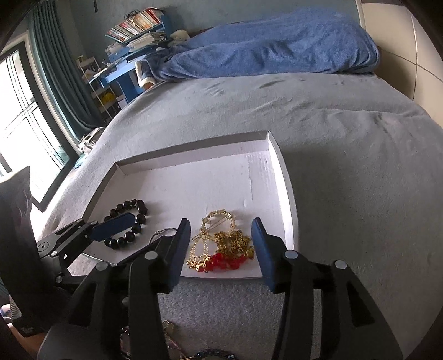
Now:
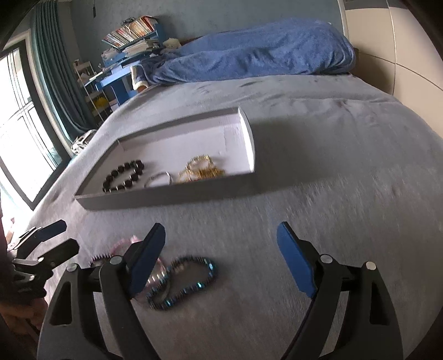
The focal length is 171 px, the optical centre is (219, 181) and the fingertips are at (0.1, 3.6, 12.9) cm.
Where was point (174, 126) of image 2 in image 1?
[183, 152]
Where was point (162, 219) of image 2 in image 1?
[176, 301]
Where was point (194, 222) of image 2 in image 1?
[214, 311]
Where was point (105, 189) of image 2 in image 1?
[105, 239]
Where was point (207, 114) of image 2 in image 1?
[226, 138]
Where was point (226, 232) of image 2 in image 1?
[251, 326]
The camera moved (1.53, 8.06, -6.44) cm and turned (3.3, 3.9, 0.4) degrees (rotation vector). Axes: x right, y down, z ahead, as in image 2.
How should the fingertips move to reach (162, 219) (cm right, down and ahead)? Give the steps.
In image 1: (176, 301)
Lens distortion: too large to triangulate
Depth ≈ 19.1 cm
Right of the camera ≈ -6.7 cm
Down from the camera ≈ 4.5 cm
From the fingertips = (right, down, depth) - fingertips = (-6.7, 4.5, 19.1) - (0.1, 3.6, 12.9) = (-6.8, 0.9, 6.2) cm
Between the fingers? no
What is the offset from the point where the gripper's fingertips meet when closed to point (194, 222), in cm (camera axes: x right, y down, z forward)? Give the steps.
In image 1: (214, 311)
Lens distortion: too large to triangulate
Depth ≈ 17.9 cm
Right of the camera = (x - centre x) × depth / focal length = (194 - 219) × 17.9 / 171 = -2.6 cm
Down from the camera = (y - centre y) × depth / focal length = (222 - 181) × 17.9 / 171 = 4.3 cm
From the fingertips = (right, down, depth) - fingertips = (-2.6, 4.3, 17.9) - (0.1, 3.6, 12.9) = (-2.7, 0.7, 5.0) cm
Between the fingers? no
